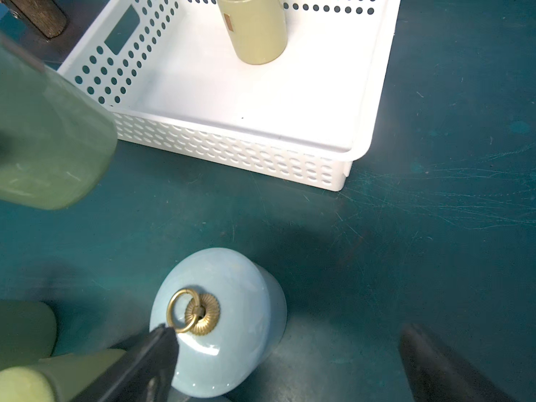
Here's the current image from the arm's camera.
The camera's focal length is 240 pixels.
(1) After a horizontal flip of the picture, which one should I tell a viewer is the leftmost, the green tea canister at (x=24, y=131) or the pale blue canister at (x=216, y=323)? Format: JSON
Solution: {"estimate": "the pale blue canister"}
(2) Which is nearer the right edge of the frame, the pale blue canister at (x=216, y=323) or the green tea canister at (x=24, y=131)? Format: JSON
Solution: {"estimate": "the pale blue canister"}
